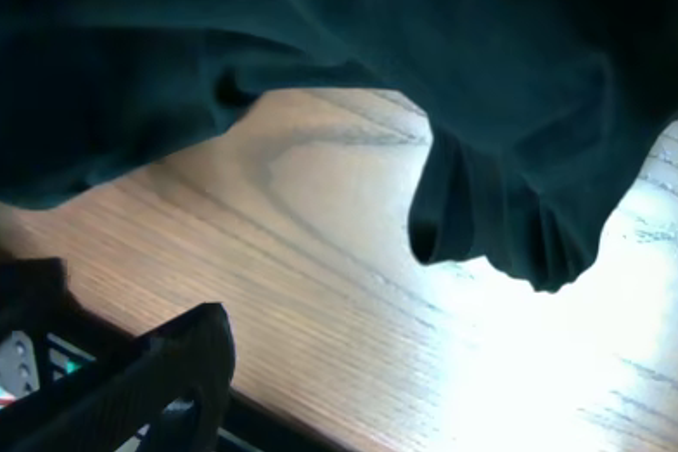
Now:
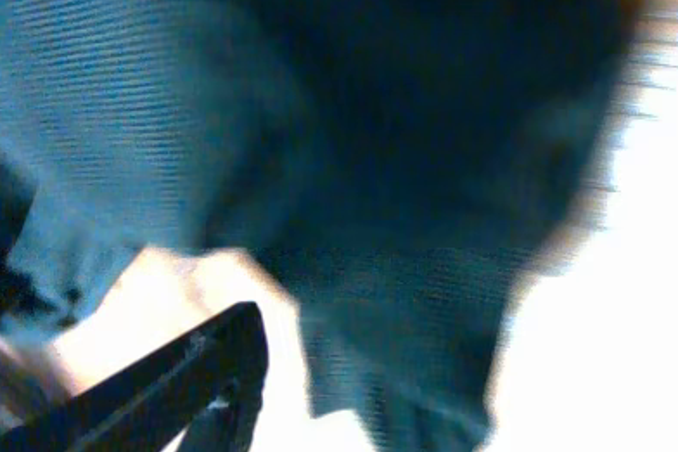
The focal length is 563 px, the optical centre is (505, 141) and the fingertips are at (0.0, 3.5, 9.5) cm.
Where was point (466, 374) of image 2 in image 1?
[592, 215]
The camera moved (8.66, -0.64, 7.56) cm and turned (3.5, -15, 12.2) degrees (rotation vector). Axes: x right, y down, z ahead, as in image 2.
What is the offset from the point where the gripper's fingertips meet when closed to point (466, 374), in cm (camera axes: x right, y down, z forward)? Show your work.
Match in image 1: (592, 215)
Lens distortion: small
Corrected for the turn = (592, 215) rotated by (-3.5, 15, -12.2) degrees = (773, 219)
Shift in x = 773 - 466 = 307 px
Pixels from centre = 773 - 505 = 268 px
Depth = (focal length · move right - pixels from centre · move ahead) / shift = (563 · 8.66 - 268 · 7.56) / 307 = (4875.58 - 2026.08) / 307 = 2849.5 / 307 = 9.3 cm
Right of the camera = (x - centre x) · depth / focal length = (466 - 505) · 9.3 / 563 = -0.6 cm
Down from the camera = (y - centre y) · depth / focal length = (374 - 141) · 9.3 / 563 = 3.8 cm
From the fingertips = (right, down, depth) - fingertips = (-0.6, 3.8, 9.3) - (0.0, 3.5, 9.5) = (-0.6, 0.3, -0.2) cm
Between the fingers? yes
